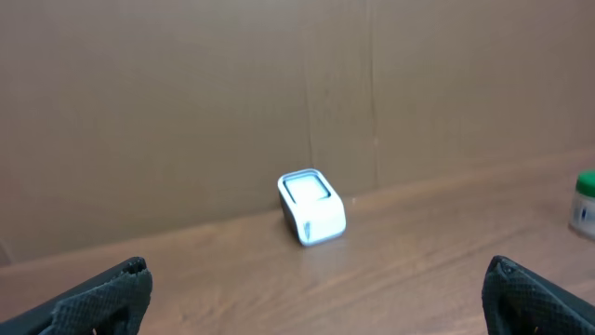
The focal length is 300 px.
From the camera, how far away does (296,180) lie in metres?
0.574

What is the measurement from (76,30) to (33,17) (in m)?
0.062

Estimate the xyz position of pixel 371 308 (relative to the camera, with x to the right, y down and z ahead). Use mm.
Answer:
(89, 171, 369)

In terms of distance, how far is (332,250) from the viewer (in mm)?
492

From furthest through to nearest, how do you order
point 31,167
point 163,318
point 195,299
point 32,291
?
point 31,167 > point 32,291 > point 195,299 > point 163,318

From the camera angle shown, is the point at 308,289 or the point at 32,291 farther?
the point at 32,291

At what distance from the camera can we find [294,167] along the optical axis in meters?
0.650

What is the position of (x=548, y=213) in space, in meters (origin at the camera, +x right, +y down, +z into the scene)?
(0.427, 0.077, 0.511)

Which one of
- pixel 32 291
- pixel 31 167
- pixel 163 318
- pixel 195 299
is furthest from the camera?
pixel 31 167

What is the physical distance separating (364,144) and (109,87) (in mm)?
512

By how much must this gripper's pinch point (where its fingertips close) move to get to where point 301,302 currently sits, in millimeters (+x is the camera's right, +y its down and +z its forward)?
(5, 141, 298)

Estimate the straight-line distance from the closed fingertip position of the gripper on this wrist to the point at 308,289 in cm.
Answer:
34.6

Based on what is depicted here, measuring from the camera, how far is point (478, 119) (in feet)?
2.302

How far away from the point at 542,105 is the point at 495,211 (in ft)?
1.242

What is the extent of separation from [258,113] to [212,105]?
0.090m

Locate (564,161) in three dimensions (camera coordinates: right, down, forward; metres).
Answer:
(0.630, -0.017, 0.707)

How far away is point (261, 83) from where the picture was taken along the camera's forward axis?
586 mm

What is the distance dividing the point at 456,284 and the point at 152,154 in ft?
1.844

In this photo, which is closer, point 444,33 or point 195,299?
point 195,299

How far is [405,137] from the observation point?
0.678 metres

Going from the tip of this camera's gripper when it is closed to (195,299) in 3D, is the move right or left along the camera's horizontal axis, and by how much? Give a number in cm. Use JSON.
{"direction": "left", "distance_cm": 14.4}

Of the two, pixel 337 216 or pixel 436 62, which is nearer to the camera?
pixel 337 216

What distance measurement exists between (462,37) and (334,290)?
0.581 m

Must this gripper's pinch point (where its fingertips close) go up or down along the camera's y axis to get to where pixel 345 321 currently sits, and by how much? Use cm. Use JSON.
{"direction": "down", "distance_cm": 14.7}

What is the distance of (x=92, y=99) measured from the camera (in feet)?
1.788

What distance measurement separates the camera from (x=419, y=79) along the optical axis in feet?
2.115

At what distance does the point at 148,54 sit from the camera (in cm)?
53.8
